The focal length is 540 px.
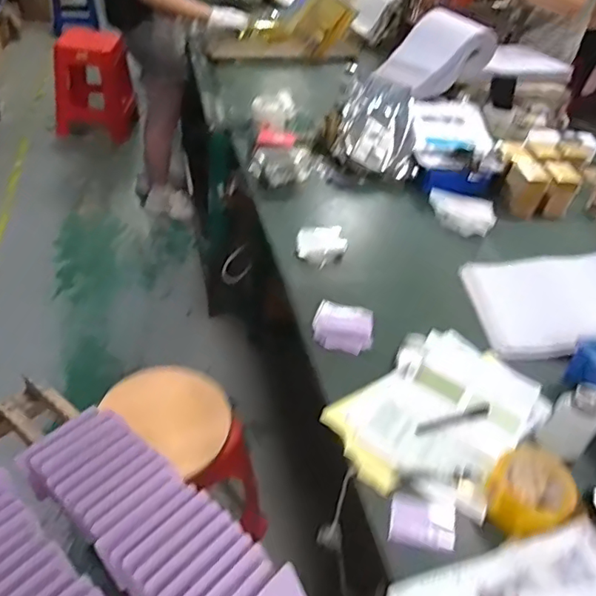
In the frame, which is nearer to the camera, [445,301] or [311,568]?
[445,301]

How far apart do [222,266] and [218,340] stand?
0.256 meters

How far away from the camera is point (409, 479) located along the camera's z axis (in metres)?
0.779

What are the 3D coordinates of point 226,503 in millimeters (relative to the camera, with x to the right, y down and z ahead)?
(-163, 465, 1229)

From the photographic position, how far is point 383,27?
2091 mm

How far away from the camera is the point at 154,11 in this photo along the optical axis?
73.80 inches

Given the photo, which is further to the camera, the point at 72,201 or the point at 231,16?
the point at 72,201

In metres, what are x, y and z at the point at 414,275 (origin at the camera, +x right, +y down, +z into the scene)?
(0.259, -0.049, 1.211)

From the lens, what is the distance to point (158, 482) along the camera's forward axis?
0.482 metres

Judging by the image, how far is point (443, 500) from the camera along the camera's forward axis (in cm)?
76.2

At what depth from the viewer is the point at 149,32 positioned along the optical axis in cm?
192.6

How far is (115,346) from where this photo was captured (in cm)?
190.2

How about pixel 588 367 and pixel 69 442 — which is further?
pixel 588 367

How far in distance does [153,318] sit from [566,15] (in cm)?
178.2

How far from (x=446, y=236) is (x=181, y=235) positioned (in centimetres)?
133.4

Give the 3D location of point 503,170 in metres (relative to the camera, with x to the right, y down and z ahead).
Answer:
(0.516, -0.320, 1.367)

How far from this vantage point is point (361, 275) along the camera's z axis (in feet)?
3.958

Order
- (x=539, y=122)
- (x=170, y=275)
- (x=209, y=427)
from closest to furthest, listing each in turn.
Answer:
(x=209, y=427), (x=539, y=122), (x=170, y=275)

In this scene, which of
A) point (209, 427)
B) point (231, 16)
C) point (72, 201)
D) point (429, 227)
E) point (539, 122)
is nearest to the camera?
point (209, 427)

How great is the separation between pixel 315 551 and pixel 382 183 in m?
0.952

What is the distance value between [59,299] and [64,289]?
0.177 ft

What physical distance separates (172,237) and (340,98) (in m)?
1.075

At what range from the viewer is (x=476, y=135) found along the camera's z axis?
1545 millimetres
